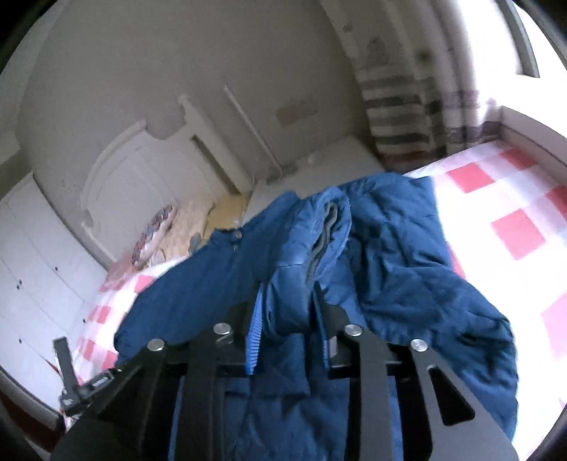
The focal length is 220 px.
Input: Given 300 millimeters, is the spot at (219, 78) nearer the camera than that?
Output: nope
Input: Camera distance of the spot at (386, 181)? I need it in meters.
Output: It's about 0.249 meters away.
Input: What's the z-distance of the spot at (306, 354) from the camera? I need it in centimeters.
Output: Somewhere near 14.9 centimeters.
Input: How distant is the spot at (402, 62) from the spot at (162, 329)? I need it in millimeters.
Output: The distance is about 770 millimeters.
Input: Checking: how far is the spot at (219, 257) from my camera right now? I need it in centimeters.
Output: 32.6 centimeters from the camera.
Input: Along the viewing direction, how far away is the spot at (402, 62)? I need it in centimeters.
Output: Somewhere near 38.1 centimeters.
